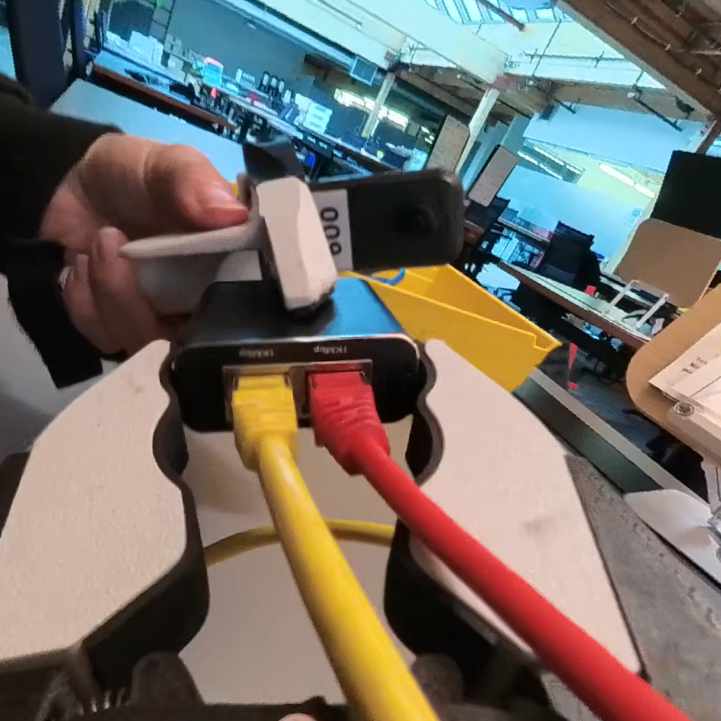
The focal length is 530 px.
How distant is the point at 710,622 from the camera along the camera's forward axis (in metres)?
0.070

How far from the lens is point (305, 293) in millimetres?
123

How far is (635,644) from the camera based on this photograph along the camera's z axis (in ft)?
0.217

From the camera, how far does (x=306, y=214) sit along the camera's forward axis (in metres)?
0.148

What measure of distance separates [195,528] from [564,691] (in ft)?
0.162

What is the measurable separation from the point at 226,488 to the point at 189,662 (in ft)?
0.334

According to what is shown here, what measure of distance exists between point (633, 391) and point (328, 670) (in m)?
0.397

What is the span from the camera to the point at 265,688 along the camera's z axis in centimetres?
19.1

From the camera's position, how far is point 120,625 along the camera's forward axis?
6.0 cm

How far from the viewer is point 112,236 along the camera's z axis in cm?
18.9

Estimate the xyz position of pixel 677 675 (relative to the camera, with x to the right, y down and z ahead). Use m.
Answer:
(0.034, 0.035, 0.064)

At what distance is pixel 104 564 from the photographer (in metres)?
0.067

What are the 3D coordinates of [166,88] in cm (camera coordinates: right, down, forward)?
(-114.1, -155.4, 297.3)

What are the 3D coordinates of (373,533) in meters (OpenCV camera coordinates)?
(0.004, 0.097, 0.297)

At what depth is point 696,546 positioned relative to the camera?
1.647 ft
